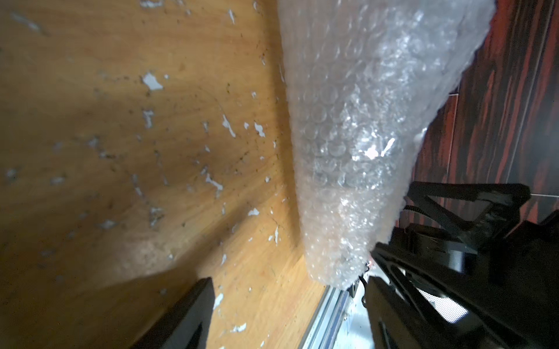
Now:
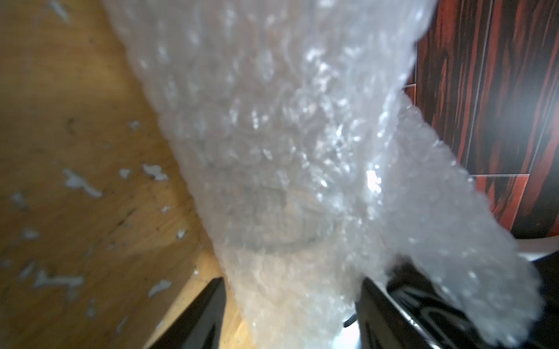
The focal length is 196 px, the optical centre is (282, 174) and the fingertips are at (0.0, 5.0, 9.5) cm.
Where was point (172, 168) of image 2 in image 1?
[268, 129]
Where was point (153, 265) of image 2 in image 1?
[252, 195]
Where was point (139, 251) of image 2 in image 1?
[247, 181]
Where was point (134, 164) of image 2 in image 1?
[251, 121]
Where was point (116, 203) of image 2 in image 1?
[241, 144]
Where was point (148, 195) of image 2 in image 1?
[255, 145]
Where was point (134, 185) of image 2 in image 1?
[249, 135]
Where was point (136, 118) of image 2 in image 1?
[255, 90]
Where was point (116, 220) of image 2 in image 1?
[239, 155]
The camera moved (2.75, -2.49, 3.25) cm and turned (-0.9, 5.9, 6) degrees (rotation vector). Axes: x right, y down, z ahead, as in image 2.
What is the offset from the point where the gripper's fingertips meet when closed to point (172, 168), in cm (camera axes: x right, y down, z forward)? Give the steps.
Same point in image 1: (268, 129)
Lens distortion: small
With the camera's turn undone = (268, 129) rotated by (0.9, -5.9, -6) degrees = (243, 128)
Parallax in x = 243 - 172 = 71 px
Pixels from centre = 243 - 282 = -39 px
Depth = (focal length * move right - pixels from centre * move ahead) / parallax = (196 * 2.75 - (-39) * 3.25) / 71 = (539 - (-126.75)) / 71 = 665.75 / 71 = 9.4 cm
Right of the camera = (x - centre x) * depth / focal length = (172 - 282) * 9.4 / 196 = -5.3 cm
Down from the camera = (y - centre y) * depth / focal length = (168 - 174) * 9.4 / 196 = -0.3 cm
Offset = (right, down, depth) - fingertips = (-5.3, -0.3, 9.4) - (0.0, 5.0, 9.5) = (-5.3, -5.3, -0.1) cm
Between the fingers? no
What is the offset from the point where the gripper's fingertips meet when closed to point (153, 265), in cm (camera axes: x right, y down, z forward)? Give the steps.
Same point in image 1: (252, 195)
Lens distortion: small
With the camera's turn undone = (252, 195) rotated by (0.9, -5.9, -6) degrees = (233, 196)
Parallax in x = 233 - 153 = 80 px
Pixels from centre = 233 - 282 = -49 px
Depth = (focal length * move right - pixels from centre * move ahead) / parallax = (196 * 2.75 - (-49) * 3.25) / 80 = (539 - (-159.25)) / 80 = 698.25 / 80 = 8.7 cm
Right of the camera ≈ -5.8 cm
Down from the camera ≈ 3.8 cm
Offset = (right, down, depth) - fingertips = (-5.8, 3.8, 8.7) - (0.0, 5.0, 9.5) = (-5.8, -1.2, -0.8) cm
Between the fingers? no
